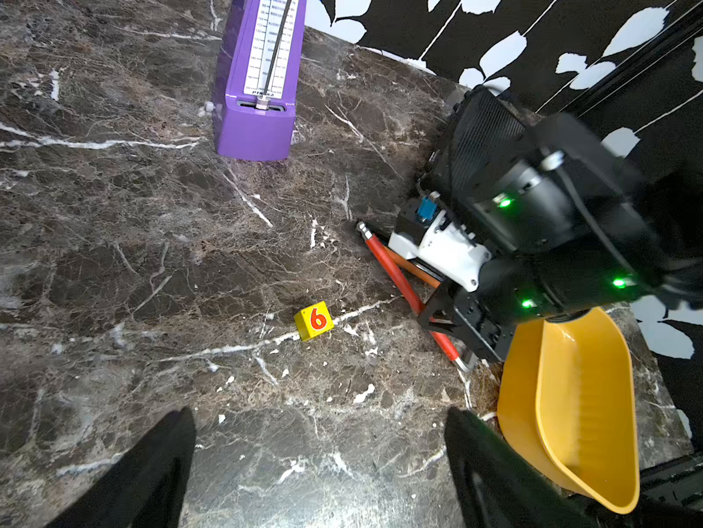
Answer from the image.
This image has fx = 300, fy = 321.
Q: The spot at pixel [230, 115] vs the spot at pixel [397, 263]: is the first one nearer the camera?
a. No
b. Yes
A: b. Yes
Q: Along the camera's depth axis, how much farther is the spot at pixel [362, 385] than the spot at pixel [476, 181]?
a. 8 centimeters
b. 5 centimeters
c. 18 centimeters
d. 12 centimeters
A: d. 12 centimeters
Q: What's the depth of the spot at pixel [586, 27] in this frame?
a. 60 centimeters
b. 90 centimeters
A: a. 60 centimeters
Q: Give me the range from the camera to the spot at pixel [236, 219].
a. 32 centimeters
b. 18 centimeters
A: a. 32 centimeters
